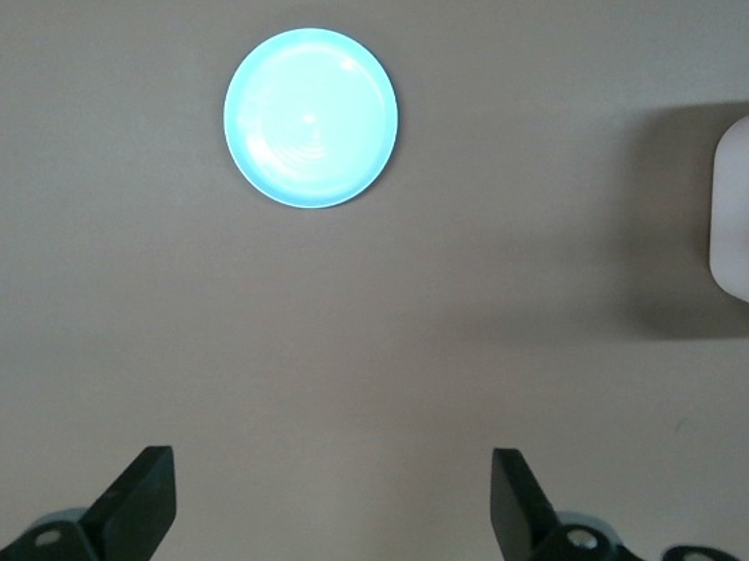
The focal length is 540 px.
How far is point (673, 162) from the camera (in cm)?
57.7
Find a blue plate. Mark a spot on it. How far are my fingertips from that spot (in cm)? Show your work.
Where the fingertips would meet: at (332, 479), depth ≈ 16.4 cm
Blue plate: at (311, 111), depth ≈ 57.6 cm
Forward = object depth - fingertip depth = 57.6 - 16.4 = 41.2 cm
Right of the fingertips ≈ -4.9 cm
Down from the fingertips ≈ -23.9 cm
Distance = √(forward² + right² + down²) = √(41.2² + (-4.9)² + (-23.9)²) = 47.9 cm
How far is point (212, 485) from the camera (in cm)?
65.9
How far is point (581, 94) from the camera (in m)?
0.569
